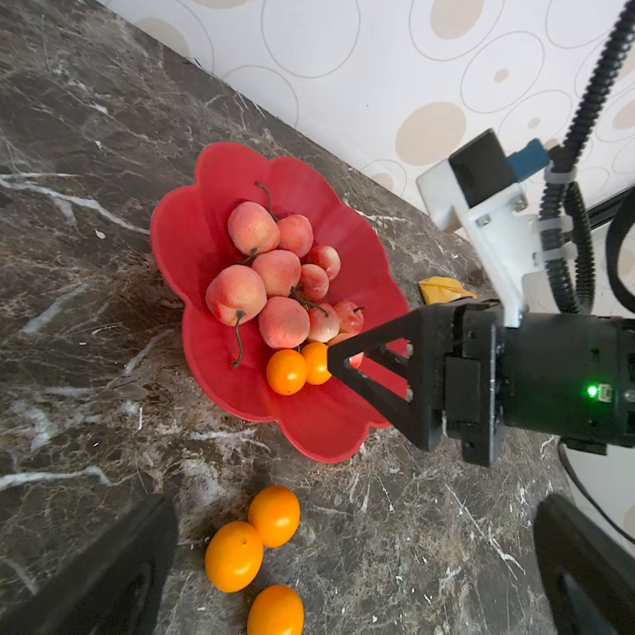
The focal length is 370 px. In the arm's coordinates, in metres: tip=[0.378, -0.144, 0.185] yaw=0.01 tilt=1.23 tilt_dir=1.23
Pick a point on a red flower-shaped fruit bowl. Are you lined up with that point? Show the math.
Red flower-shaped fruit bowl: pixel (324, 418)
Going straight down, the gripper lands at: (128, 552)
Error right in the picture ≈ 0.107 m
Error up in the picture ≈ 0.088 m
Picture right, in the arm's axes = (cos(yaw), sin(yaw)) = (cos(0.01), sin(0.01)) = (1.000, 0.010)
Picture up, in the arm's axes = (-sin(yaw), cos(yaw)) = (-0.010, 1.000)
Move = error right × picture right + error up × picture up = 0.107 × (1.000, 0.010) + 0.088 × (-0.010, 1.000) = (0.106, 0.089) m
Goal = tip + move = (0.378, -0.144) + (0.106, 0.089) = (0.484, -0.055) m
Length of the move = √(0.106² + 0.089²) = 0.138 m
Lined up (within 0.02 m)? 0.138 ≥ 0.02, so no
